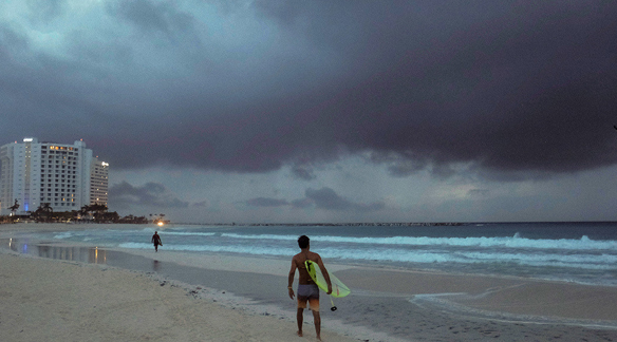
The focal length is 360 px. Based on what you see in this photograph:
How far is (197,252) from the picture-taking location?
28.7 metres

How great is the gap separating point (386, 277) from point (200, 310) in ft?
29.7

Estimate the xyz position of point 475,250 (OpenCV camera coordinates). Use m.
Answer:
(13.12, 6.25, 28.45)

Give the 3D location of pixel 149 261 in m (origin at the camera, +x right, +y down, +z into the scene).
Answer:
(-9.64, 5.48, 21.90)

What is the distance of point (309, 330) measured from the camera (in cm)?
760

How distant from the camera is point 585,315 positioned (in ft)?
31.1

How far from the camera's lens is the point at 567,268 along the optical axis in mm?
17994

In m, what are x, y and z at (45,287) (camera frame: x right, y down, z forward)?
(-8.08, 3.59, 11.10)

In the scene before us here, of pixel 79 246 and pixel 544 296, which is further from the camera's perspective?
pixel 79 246

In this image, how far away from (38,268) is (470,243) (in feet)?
112

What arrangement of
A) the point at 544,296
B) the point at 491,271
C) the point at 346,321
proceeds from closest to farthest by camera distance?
the point at 346,321 < the point at 544,296 < the point at 491,271

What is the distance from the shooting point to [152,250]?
30.2 meters

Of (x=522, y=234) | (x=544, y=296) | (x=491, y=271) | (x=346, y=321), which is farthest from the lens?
(x=522, y=234)

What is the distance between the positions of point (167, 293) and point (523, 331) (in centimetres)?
956

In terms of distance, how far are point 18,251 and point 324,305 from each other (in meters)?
27.8

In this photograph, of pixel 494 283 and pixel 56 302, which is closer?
pixel 56 302

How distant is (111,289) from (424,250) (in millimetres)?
23217

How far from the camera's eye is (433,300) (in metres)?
11.2

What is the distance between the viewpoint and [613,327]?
836 centimetres

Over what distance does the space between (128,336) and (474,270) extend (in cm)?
1582

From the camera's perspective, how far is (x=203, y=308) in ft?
30.6

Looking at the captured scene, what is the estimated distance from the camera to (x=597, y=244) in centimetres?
3157

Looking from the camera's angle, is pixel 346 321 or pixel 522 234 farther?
pixel 522 234
